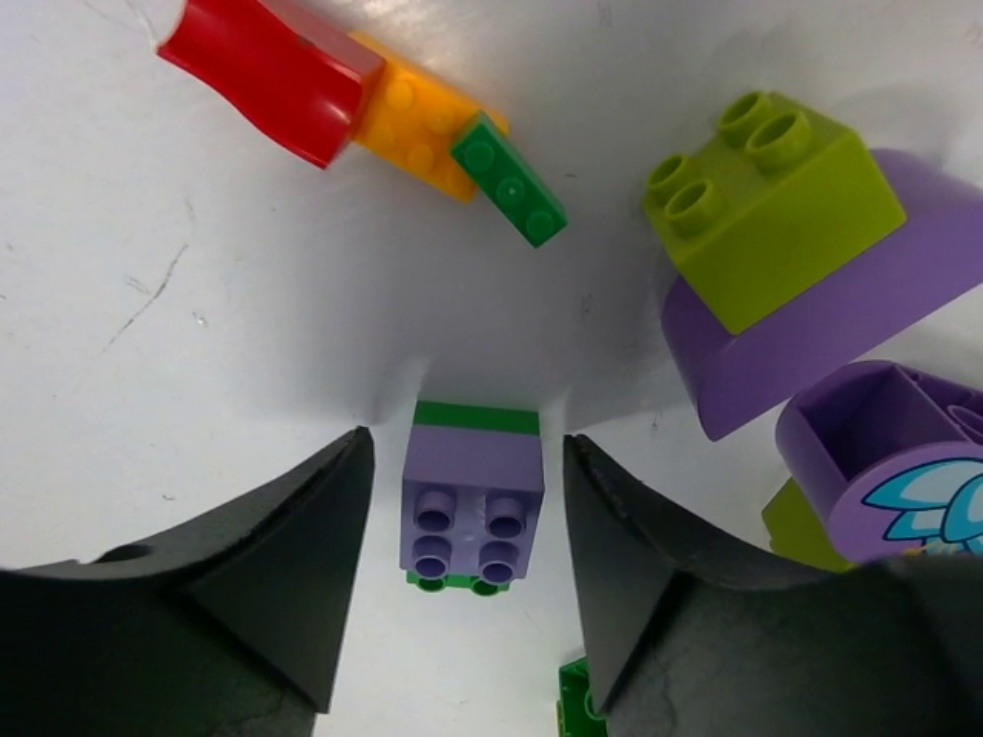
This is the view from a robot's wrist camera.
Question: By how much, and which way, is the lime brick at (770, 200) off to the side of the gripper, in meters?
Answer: Right 0.049m

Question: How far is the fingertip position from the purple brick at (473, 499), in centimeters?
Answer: 1.9cm

